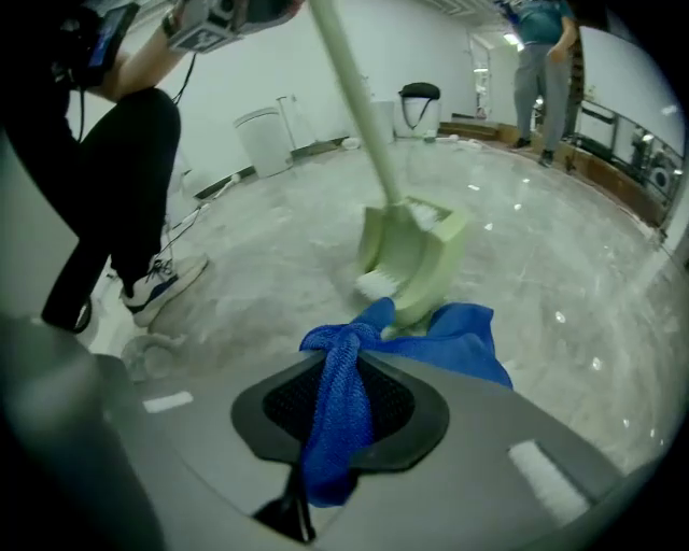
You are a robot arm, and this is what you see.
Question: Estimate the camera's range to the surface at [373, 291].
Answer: 15.3 centimeters.

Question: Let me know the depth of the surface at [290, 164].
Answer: 112.4 centimeters.

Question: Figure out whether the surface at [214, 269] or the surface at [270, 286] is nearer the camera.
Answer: The surface at [270, 286].

